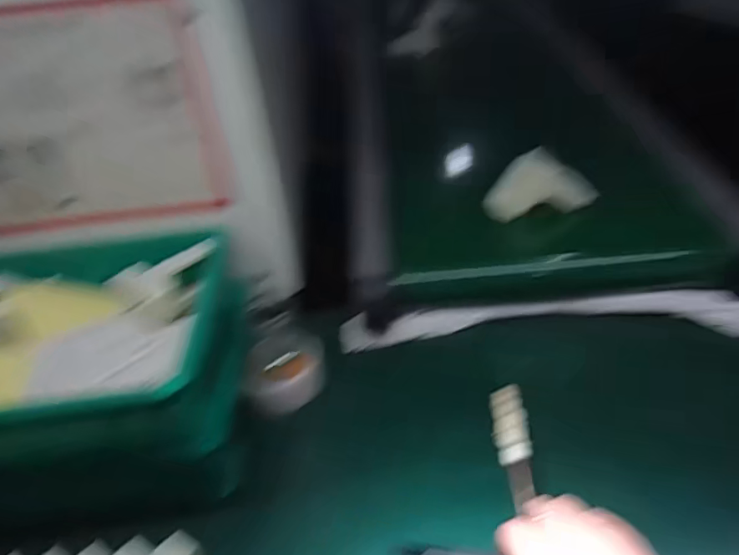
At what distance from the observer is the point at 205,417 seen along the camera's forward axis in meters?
0.453

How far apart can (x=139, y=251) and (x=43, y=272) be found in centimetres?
13.5

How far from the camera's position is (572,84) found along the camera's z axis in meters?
1.108

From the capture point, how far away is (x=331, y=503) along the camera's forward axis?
0.487m

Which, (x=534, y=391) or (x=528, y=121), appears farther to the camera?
(x=528, y=121)

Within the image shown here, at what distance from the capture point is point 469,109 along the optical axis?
1.156m

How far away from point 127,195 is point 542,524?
0.608 m

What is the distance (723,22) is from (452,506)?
40.72 inches

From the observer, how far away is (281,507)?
1.539 feet

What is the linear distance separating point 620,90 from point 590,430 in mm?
834

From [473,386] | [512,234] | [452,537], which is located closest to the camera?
[452,537]

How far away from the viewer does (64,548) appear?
0.407 meters

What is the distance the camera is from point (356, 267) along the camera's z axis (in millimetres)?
592

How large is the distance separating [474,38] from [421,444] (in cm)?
96.2

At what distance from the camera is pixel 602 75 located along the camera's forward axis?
1.079m

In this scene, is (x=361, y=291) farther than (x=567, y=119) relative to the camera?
No

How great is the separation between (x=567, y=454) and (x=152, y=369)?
1.429ft

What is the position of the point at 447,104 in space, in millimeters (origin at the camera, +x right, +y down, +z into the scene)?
(181, -398, 1154)

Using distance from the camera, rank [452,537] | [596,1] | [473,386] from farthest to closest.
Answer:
[596,1] → [473,386] → [452,537]

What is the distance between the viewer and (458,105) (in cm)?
115.7

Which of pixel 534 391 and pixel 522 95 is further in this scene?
pixel 522 95

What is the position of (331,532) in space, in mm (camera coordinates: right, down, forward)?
(-35, 240, 474)

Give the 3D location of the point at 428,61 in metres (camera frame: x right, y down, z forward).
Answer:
(0.135, -0.489, 1.139)
